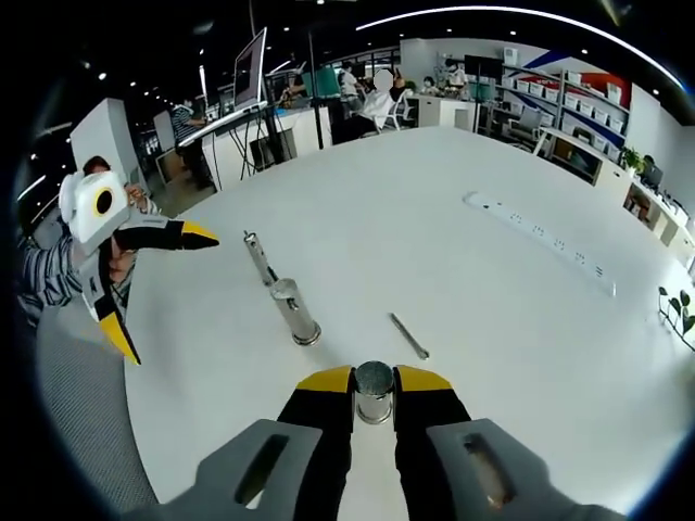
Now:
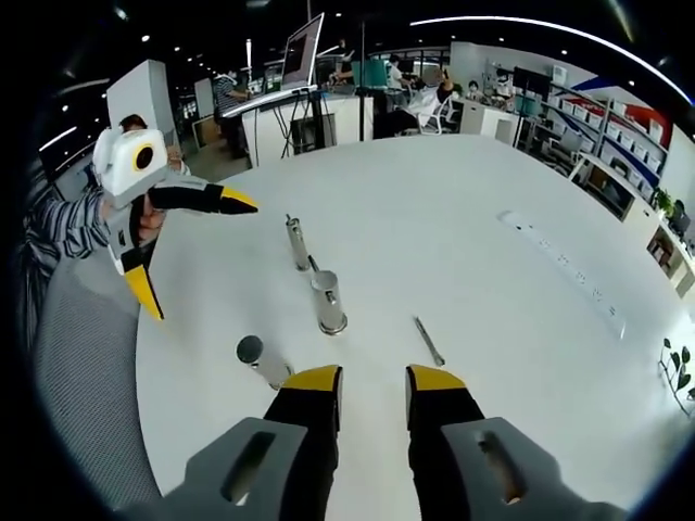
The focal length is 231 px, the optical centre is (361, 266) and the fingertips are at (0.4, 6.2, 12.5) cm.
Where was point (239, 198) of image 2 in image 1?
[199, 232]
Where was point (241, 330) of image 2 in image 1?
[219, 355]
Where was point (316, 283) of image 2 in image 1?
[277, 293]
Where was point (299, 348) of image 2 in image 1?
[276, 365]
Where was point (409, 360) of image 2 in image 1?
[392, 360]
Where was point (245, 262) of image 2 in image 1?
[218, 287]
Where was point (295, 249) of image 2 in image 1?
[257, 264]
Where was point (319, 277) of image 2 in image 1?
[280, 286]
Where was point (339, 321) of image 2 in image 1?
[312, 330]
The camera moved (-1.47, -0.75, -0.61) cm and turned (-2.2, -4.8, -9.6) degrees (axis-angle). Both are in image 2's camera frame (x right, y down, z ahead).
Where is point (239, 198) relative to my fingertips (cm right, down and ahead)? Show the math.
Same point in image 1: (199, 232)
Lens distortion: too large to triangulate
Depth by eye ≈ 22.3 cm
Right of the camera ≈ -13.5 cm
Down from the camera ≈ -7.6 cm
From the fingertips = (right, down, depth) - fingertips = (-13.5, -7.6, 22.3) - (0.4, 6.2, 12.5) = (-13.9, -13.8, 9.8) cm
If I closed now, would that point be between the fingertips? no
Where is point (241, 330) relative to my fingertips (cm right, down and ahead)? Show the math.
Same point in image 1: (219, 355)
Lens distortion: too large to triangulate
Depth by eye ≈ 20.2 cm
Right of the camera ≈ -11.9 cm
Down from the camera ≈ 6.4 cm
From the fingertips = (right, down, depth) - fingertips = (-11.9, 6.4, 20.2) - (0.4, 6.2, 12.5) = (-12.3, 0.2, 7.7) cm
If I closed now, would that point be between the fingertips? no
